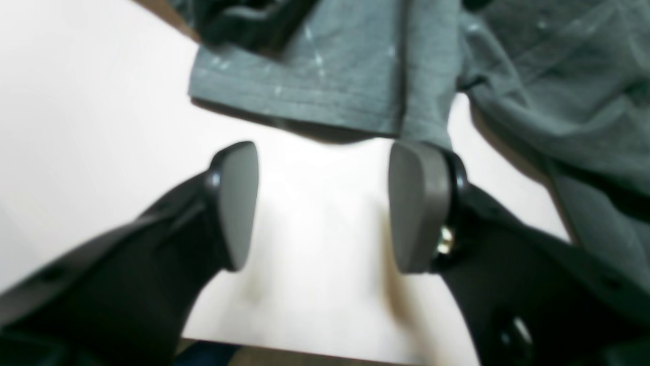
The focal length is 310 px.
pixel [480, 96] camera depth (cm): 14
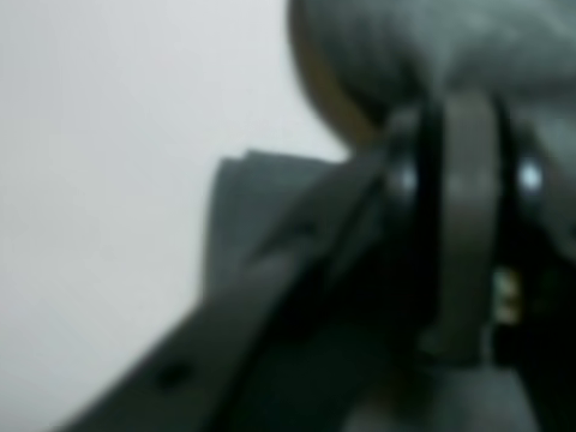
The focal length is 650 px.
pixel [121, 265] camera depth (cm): 15
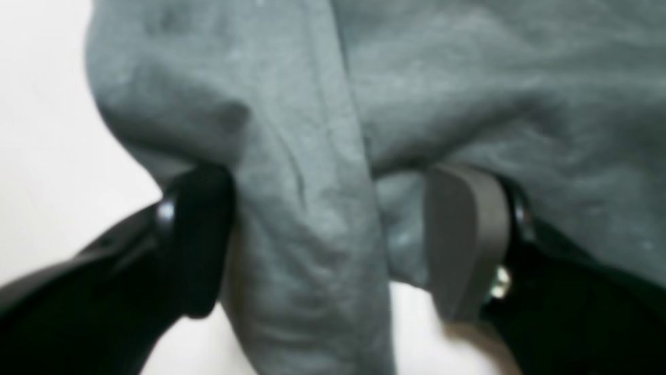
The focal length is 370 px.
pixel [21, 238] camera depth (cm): 15
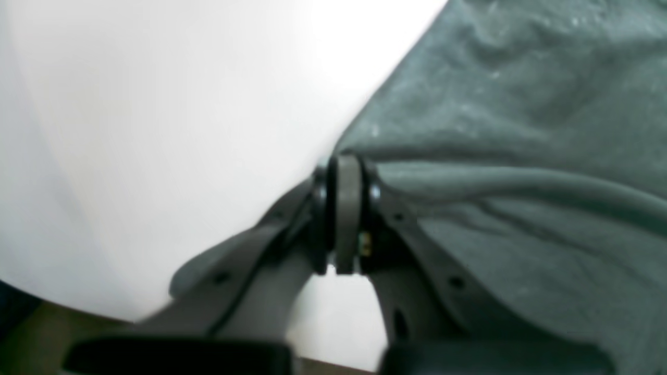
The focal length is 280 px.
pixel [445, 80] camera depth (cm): 17
